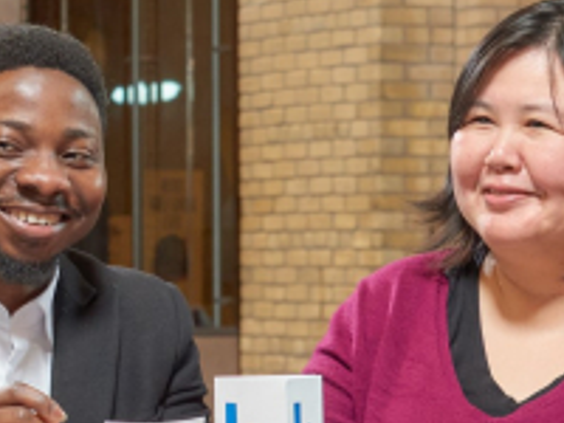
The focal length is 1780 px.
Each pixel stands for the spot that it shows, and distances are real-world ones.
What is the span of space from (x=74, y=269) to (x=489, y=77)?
756 mm

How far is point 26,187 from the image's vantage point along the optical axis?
285 cm

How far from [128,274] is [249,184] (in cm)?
717

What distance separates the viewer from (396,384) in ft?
8.78

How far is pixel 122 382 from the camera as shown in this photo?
110 inches

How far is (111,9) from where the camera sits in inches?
585

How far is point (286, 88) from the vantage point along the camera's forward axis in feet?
32.6

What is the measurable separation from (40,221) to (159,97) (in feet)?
39.2

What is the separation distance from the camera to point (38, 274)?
2.81 m

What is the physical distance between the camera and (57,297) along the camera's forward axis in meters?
2.87

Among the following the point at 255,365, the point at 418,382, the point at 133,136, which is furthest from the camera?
the point at 133,136

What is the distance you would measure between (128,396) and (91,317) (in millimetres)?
150

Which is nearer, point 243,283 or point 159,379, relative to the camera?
point 159,379

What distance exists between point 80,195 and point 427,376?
0.67 meters

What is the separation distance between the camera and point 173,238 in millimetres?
14440

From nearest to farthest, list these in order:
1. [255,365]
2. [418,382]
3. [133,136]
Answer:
[418,382] < [255,365] < [133,136]

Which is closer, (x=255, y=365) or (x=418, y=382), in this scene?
(x=418, y=382)

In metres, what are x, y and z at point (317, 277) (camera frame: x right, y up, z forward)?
(0.19, -0.36, 9.66)

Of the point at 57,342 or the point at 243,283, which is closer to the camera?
the point at 57,342

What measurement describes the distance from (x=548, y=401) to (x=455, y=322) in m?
0.25

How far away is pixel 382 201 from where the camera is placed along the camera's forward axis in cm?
932

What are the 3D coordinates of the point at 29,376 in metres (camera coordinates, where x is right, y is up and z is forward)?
(-0.40, -0.26, 2.81)

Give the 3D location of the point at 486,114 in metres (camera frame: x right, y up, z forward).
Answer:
(0.31, 0.15, 2.71)
